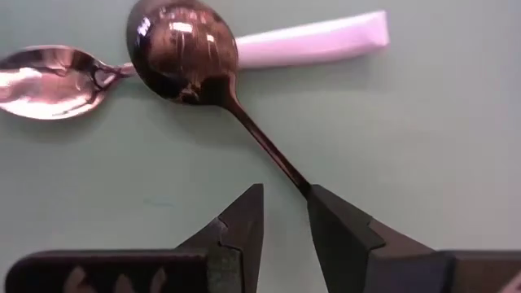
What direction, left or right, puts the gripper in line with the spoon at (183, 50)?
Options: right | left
left
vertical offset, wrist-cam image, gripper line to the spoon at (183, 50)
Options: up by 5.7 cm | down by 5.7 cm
up by 5.7 cm
